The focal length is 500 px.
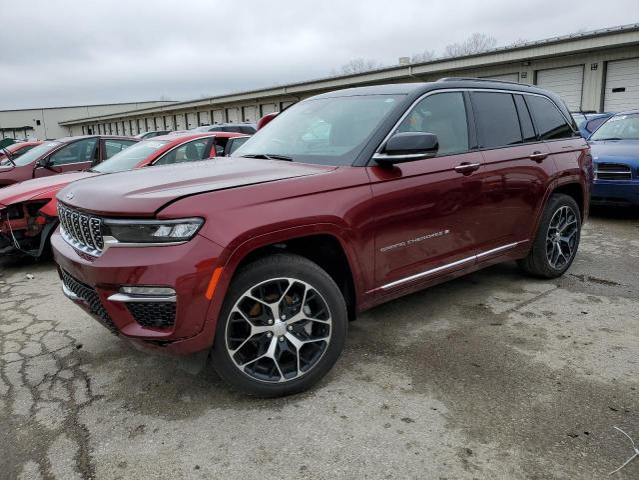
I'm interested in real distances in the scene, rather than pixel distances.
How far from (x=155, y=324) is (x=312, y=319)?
87cm

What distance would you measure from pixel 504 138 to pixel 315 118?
1.62 metres

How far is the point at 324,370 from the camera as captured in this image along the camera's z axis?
116 inches

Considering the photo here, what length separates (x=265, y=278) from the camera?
2686 millimetres

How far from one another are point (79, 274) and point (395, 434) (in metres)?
1.89

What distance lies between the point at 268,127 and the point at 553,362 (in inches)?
112

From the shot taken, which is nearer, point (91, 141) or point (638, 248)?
point (638, 248)

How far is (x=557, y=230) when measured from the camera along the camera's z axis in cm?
476

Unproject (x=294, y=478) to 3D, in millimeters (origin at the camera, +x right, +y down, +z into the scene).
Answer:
(-115, 1072, 2234)

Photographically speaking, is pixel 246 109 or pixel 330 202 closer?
pixel 330 202

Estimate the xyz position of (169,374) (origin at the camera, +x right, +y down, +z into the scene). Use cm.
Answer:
(-97, 87, 321)

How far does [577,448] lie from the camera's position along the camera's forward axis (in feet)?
7.80

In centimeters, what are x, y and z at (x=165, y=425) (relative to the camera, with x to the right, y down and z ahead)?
(-83, 99, 266)

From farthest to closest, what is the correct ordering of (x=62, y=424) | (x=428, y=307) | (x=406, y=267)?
1. (x=428, y=307)
2. (x=406, y=267)
3. (x=62, y=424)

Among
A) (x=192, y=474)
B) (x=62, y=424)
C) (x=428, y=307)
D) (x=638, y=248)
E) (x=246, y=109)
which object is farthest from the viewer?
(x=246, y=109)

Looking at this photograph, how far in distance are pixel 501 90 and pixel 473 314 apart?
1929mm

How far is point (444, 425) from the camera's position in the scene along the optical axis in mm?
2586

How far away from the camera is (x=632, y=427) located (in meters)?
2.53

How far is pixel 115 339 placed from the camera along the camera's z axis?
147 inches

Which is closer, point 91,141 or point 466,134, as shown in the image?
point 466,134

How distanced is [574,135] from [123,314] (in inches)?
178

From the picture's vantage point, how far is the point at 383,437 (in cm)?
250

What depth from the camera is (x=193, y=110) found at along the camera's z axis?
4300cm
